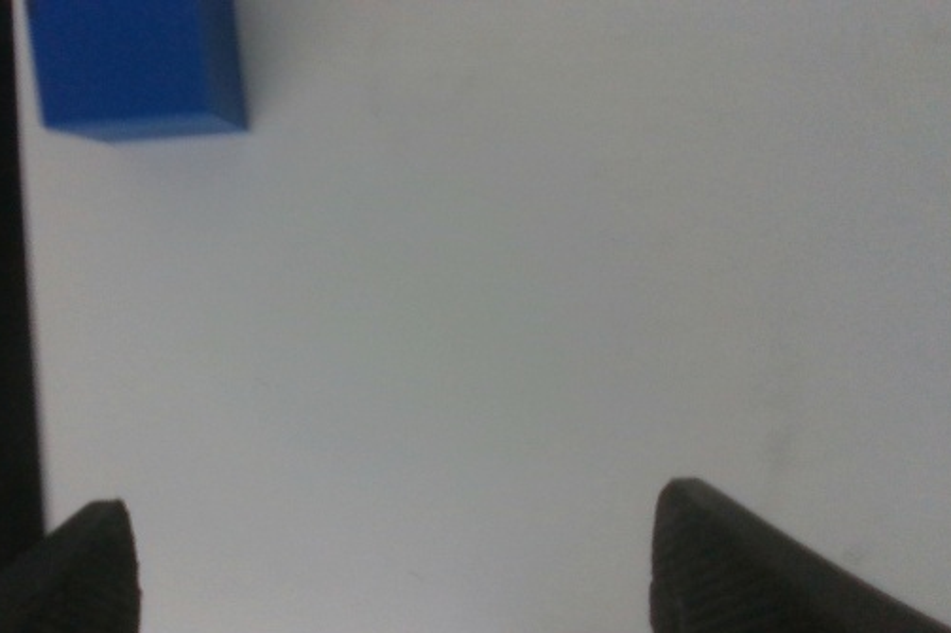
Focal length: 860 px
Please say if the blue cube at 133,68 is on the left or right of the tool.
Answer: left
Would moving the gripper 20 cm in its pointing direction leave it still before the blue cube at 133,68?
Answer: No
